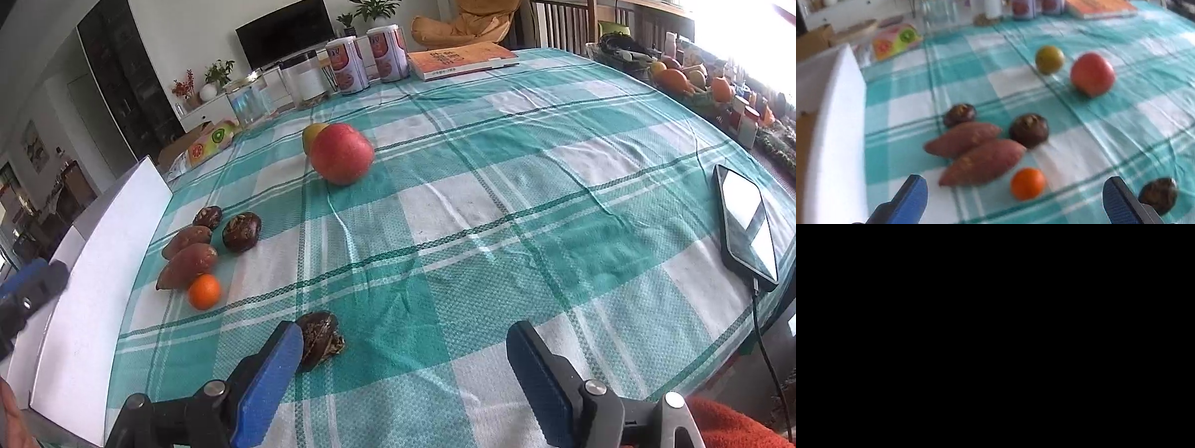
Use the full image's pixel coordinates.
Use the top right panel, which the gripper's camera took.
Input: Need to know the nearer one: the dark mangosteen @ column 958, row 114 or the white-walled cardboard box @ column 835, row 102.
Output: white-walled cardboard box
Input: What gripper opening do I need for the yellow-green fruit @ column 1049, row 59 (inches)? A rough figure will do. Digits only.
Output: 2
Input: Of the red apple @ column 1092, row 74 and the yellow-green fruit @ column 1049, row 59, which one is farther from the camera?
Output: yellow-green fruit
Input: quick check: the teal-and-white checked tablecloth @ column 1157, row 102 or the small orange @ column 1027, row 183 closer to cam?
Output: small orange
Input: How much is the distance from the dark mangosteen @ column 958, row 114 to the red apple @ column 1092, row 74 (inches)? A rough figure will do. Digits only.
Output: 8
